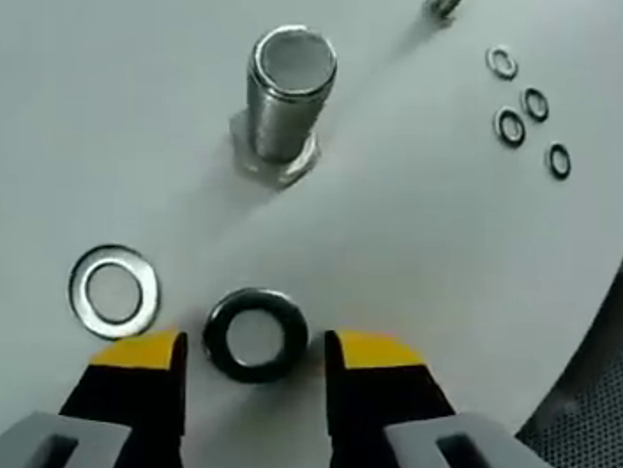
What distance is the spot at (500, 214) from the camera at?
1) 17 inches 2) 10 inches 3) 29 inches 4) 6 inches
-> 4)
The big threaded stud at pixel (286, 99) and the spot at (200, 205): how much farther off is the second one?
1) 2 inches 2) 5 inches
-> 1)
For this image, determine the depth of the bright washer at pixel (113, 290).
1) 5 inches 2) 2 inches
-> 1)
